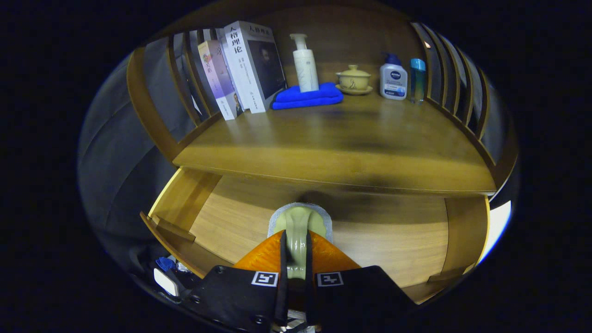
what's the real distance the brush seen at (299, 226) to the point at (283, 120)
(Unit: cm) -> 18.5 cm.
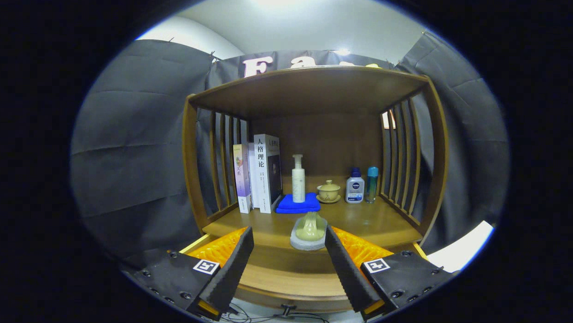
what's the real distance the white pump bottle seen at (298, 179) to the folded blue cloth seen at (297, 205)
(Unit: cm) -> 9.8 cm.
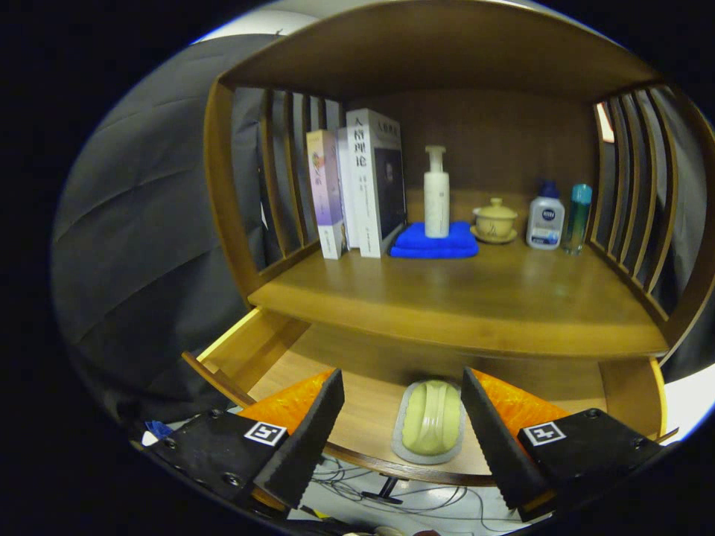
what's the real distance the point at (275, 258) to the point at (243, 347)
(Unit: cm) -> 72.2 cm.
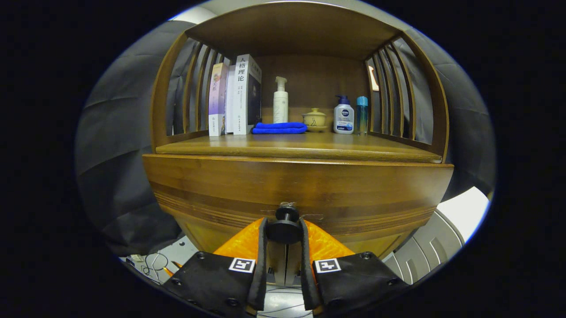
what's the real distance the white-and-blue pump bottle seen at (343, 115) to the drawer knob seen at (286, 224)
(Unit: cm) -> 38.5 cm.
